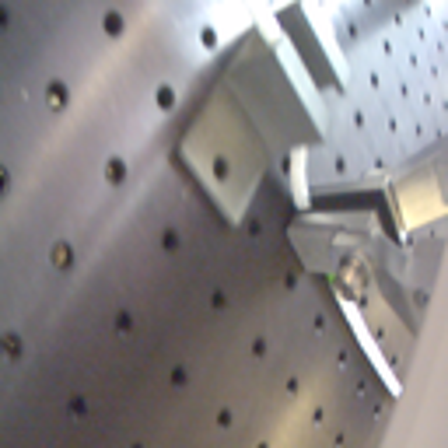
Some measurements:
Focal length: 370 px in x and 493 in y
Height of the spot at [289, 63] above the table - 29 mm.
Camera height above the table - 107 mm.
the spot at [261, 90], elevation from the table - 15 mm.
